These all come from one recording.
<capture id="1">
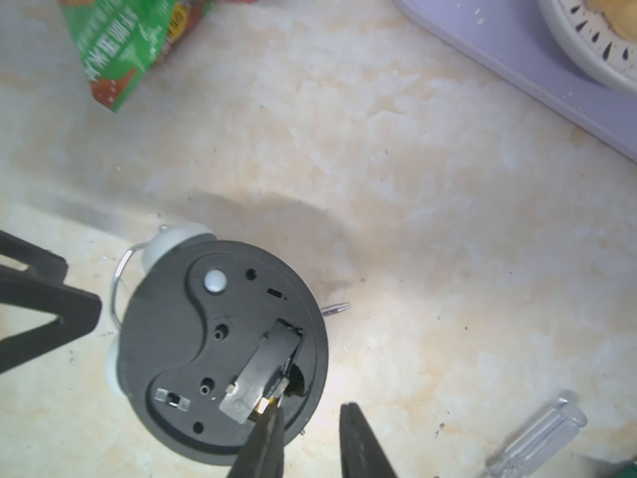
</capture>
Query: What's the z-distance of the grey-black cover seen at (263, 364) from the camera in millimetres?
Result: 140
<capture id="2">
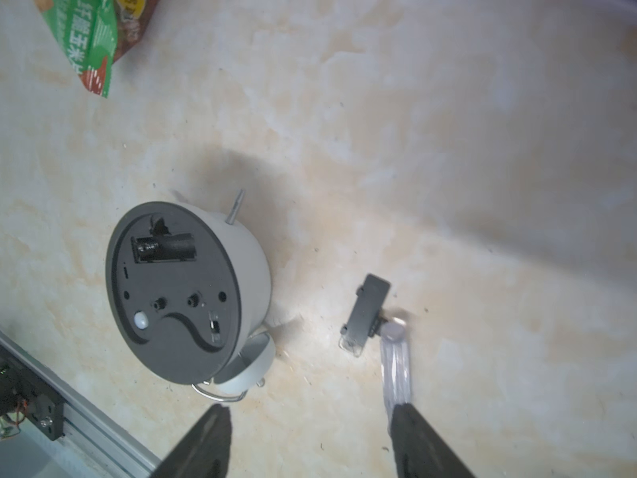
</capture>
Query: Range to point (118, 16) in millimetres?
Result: 179
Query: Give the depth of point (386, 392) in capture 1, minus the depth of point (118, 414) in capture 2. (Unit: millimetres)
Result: -119
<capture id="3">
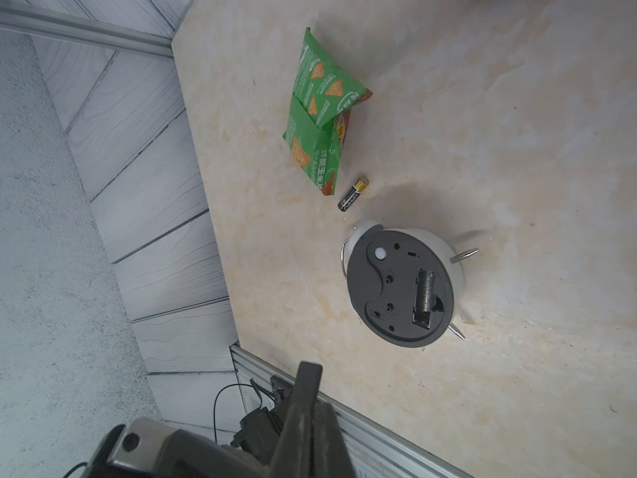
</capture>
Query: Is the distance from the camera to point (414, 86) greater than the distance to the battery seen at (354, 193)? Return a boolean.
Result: False
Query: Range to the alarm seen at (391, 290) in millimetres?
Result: 280
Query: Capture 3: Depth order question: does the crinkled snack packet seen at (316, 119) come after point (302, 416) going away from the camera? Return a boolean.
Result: True
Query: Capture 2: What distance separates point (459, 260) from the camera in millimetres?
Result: 159
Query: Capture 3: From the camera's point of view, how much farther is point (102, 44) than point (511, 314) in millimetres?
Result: 284
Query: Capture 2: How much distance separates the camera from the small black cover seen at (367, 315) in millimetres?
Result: 180
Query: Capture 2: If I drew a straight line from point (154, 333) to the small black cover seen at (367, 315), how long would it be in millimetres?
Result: 149
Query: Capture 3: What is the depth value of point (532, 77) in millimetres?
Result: 214
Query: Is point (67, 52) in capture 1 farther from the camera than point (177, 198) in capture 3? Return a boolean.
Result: False
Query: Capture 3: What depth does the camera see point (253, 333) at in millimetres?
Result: 651
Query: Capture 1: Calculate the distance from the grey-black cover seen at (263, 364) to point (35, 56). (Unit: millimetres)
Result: 269
